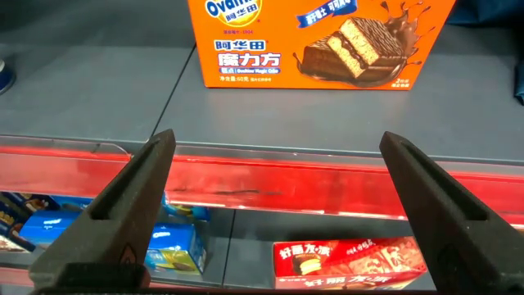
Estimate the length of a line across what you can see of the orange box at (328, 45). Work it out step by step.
Physical size ≈ 17.6 cm
Edges: (197, 45), (432, 45)
Size in pixels = 432 − 197 = 235 px
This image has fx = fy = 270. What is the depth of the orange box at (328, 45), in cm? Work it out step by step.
Distance = focal length × physical size / size in pixels = 270 × 17.6 / 235 = 20.2 cm
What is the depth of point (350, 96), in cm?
22.5
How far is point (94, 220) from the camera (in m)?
0.073
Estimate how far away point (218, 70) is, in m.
0.222
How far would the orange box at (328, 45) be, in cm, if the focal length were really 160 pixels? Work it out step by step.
Distance = focal length × physical size / size in pixels = 160 × 17.6 / 235 = 12.0 cm
